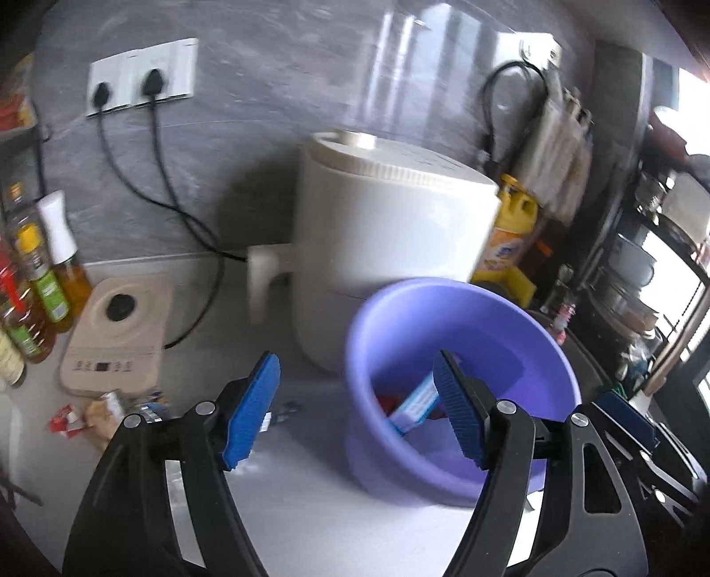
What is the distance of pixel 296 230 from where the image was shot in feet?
0.972

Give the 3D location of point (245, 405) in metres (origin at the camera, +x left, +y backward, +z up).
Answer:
(0.035, -0.077, -0.039)

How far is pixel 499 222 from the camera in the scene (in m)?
0.465

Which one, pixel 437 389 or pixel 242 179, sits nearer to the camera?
pixel 437 389

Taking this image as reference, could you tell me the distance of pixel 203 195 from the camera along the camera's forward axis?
344mm

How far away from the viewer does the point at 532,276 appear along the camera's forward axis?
600mm

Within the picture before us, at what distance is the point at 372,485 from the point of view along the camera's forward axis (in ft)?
0.631

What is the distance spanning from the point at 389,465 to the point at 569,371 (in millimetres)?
173

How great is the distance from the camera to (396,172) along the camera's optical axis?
0.183 metres

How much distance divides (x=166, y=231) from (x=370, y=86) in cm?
38.0

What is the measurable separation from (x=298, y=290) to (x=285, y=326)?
0.097 meters

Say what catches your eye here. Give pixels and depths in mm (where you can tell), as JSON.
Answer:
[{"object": "blue-white box", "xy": [415, 406], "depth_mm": 209}, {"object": "beige scale", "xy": [118, 333]}, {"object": "purple basin", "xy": [495, 337], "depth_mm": 245}, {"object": "counter", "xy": [311, 502], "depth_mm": 199}]

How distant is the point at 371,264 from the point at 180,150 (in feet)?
1.027

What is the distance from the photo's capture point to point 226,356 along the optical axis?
317 mm

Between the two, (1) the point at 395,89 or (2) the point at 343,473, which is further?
(1) the point at 395,89

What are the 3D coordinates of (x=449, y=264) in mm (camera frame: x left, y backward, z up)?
(-91, -249, 20)

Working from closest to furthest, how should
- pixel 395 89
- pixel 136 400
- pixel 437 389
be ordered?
pixel 437 389
pixel 136 400
pixel 395 89

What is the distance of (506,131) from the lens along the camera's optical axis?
0.416 meters
